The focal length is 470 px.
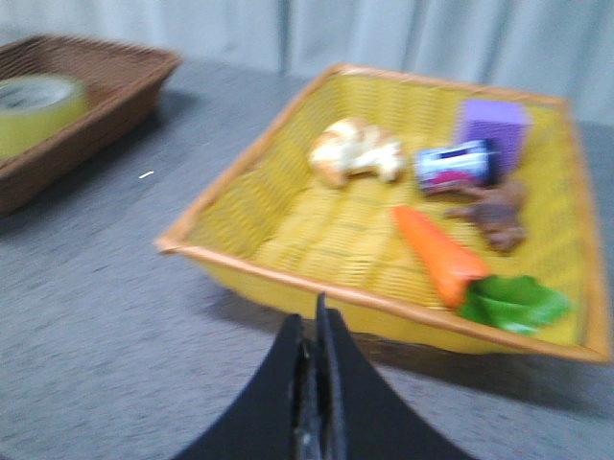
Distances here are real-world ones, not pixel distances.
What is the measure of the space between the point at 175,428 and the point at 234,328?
0.084 m

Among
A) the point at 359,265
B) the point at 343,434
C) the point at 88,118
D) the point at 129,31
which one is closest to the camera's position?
the point at 343,434

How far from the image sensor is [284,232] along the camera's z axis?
0.432 meters

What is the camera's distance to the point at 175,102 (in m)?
0.676

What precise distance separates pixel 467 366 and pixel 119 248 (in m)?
0.303

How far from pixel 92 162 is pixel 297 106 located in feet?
0.791

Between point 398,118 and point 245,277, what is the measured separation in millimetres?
362

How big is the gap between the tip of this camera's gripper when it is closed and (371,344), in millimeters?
245

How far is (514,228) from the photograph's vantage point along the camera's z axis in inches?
16.32

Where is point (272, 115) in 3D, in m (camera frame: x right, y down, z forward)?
(-0.043, -0.143, 0.655)

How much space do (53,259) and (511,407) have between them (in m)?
0.375

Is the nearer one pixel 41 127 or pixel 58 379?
pixel 58 379

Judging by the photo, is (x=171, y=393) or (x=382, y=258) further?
(x=382, y=258)

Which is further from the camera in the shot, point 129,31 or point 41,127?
point 129,31

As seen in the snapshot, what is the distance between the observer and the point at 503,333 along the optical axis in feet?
0.894

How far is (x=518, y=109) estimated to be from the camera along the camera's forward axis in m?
0.501

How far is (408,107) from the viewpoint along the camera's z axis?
0.582m

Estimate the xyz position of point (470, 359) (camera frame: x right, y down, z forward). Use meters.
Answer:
(0.119, 0.101, 0.341)

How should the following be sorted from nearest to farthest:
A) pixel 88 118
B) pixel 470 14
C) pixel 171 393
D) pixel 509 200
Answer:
pixel 171 393
pixel 509 200
pixel 88 118
pixel 470 14

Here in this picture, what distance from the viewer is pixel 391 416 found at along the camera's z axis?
2.72 inches

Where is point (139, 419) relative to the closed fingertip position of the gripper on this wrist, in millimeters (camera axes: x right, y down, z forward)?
(-105, 93, 180)

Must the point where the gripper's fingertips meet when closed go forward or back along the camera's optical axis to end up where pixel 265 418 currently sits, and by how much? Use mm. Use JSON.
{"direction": "back", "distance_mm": 47}

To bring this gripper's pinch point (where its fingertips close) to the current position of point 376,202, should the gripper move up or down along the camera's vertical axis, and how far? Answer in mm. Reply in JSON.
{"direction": "up", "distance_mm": 48}

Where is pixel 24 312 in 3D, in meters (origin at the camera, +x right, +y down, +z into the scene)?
(-0.211, 0.071, 0.360)

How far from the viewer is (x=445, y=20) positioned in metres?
0.651

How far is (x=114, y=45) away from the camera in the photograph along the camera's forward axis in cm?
64.5

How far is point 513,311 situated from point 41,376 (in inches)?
12.60
